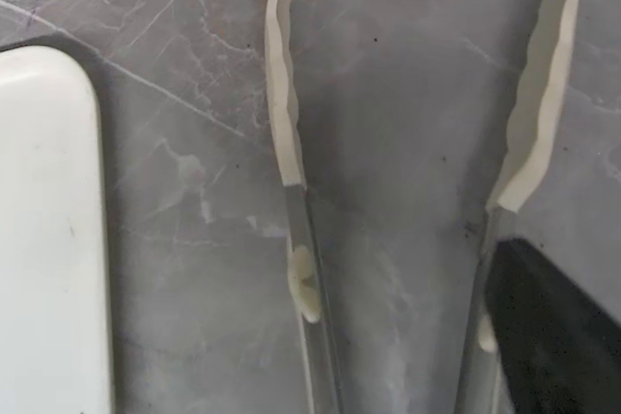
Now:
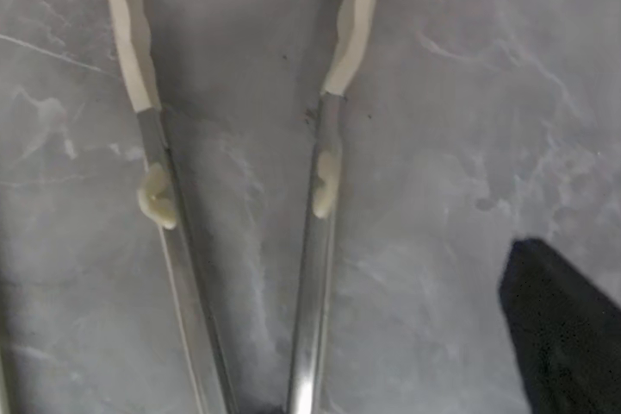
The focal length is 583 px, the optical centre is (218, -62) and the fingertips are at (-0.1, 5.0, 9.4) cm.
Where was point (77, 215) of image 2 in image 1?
[206, 284]
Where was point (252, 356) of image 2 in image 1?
out of view
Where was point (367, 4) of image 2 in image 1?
[553, 116]
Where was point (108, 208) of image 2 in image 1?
[239, 284]
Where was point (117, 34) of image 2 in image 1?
[271, 100]
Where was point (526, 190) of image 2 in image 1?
out of view
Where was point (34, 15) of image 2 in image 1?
[184, 69]
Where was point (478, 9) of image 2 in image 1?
out of view
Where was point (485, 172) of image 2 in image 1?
out of view
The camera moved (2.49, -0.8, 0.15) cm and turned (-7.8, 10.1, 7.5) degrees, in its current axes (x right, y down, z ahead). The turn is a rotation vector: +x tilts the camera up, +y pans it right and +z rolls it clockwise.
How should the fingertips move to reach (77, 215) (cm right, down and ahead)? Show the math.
In image 1: (206, 284)
Lens distortion: small
With the camera's turn undone = (206, 284) rotated by (7.8, -10.1, -7.5) degrees = (144, 193)
Shift in x = 144 - 77 = 67 px
Pixels from centre = 144 - 218 = -74 px
Depth = (focal length * move right - pixels from centre * move ahead) / shift = (583 * 2.49 - (-74) * 0.15) / 67 = (1451.67 - (-11.1)) / 67 = 1462.77 / 67 = 21.8 cm
Right of the camera ≈ -5.3 cm
Down from the camera ≈ 9.8 cm
Offset = (right, down, depth) - fingertips = (-5.3, 9.8, 21.8) - (-0.1, 5.0, 9.4) = (-5.2, 4.8, 12.4) cm
Between the fingers? no
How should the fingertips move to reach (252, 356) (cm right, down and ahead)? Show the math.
In image 1: out of view, so can't triangulate
Depth by eye ≈ 20.3 cm
Right of the camera ≈ 1.1 cm
Down from the camera ≈ 13.7 cm
Offset = (right, down, depth) - fingertips = (1.1, 13.7, 20.3) - (-0.1, 5.0, 9.4) = (1.2, 8.7, 10.9) cm
Between the fingers? no
